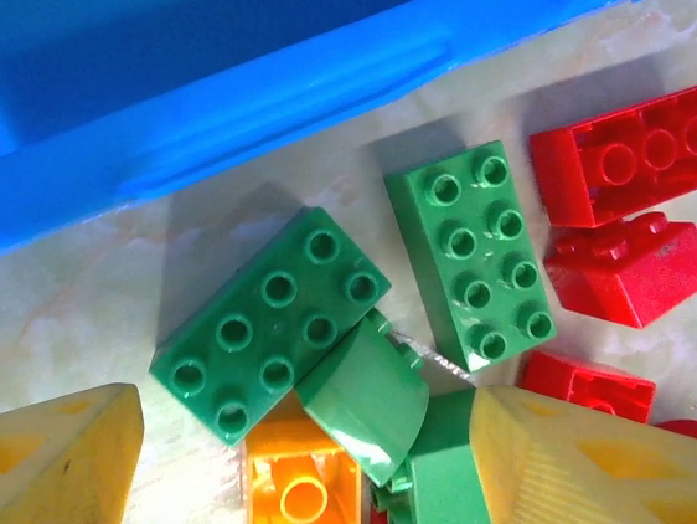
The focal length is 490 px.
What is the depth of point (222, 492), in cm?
15.0
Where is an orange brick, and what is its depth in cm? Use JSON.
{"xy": [300, 487], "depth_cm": 13.5}
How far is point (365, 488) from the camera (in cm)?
15.5
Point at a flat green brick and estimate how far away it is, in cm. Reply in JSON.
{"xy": [275, 319], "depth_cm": 13.0}
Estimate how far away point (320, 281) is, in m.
0.133
